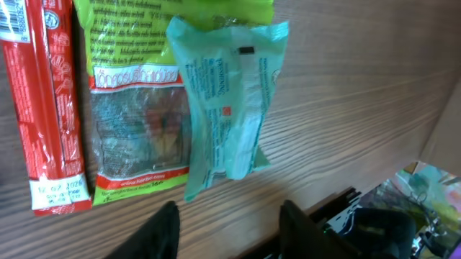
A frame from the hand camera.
> If this photo were rotated a quarter turn counterclockwise, would the green packet @ <229, 57> end up below or above the white barcode label @ <13, 14>?
(a) below
(b) above
b
> Sweeping your gaze down the frame from its upper edge, which would you notice first, the green packet @ <229, 57> or the white barcode label @ <13, 14>?
(a) the white barcode label
(b) the green packet
a
> To crop the green packet @ <229, 57> out of the photo while keeping the white barcode label @ <13, 14>, which edge should you trim from: top or bottom?
(a) bottom
(b) top
a
> To line the green packet @ <229, 57> up horizontally with the white barcode label @ <13, 14> in the image, which way should it slide, left or right?
(a) left
(b) right
a
